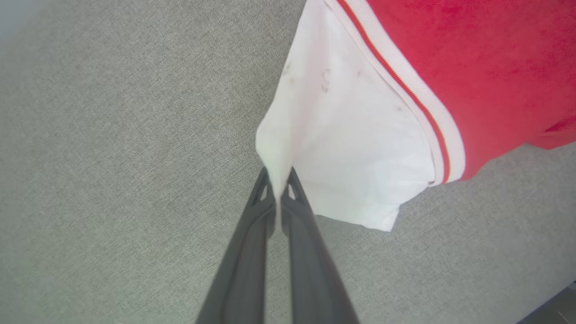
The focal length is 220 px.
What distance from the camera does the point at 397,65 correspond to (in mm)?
152

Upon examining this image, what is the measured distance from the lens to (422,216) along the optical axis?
16.0 cm

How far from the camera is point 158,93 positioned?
0.167m

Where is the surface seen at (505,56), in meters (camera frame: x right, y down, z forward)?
(0.159, -0.072, 0.150)

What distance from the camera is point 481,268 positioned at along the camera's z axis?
0.166 m

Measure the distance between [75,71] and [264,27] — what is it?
16.1 cm

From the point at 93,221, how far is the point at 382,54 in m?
0.257

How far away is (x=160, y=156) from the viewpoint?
167 mm

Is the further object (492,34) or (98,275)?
(98,275)

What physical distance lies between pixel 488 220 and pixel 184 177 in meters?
0.234

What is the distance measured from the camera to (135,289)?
0.570ft

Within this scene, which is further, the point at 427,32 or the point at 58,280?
the point at 58,280

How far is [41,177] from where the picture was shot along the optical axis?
6.98 inches

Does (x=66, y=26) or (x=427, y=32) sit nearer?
(x=427, y=32)

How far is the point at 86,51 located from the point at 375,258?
283mm

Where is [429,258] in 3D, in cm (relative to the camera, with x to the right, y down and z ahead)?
(11.0, 8.0, 16.4)

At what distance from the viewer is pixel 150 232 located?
170 mm

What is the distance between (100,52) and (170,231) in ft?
0.508

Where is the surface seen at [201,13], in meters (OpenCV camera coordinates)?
(-0.064, -0.107, 0.164)

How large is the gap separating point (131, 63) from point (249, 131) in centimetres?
10.9

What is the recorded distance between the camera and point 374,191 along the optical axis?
0.511 ft
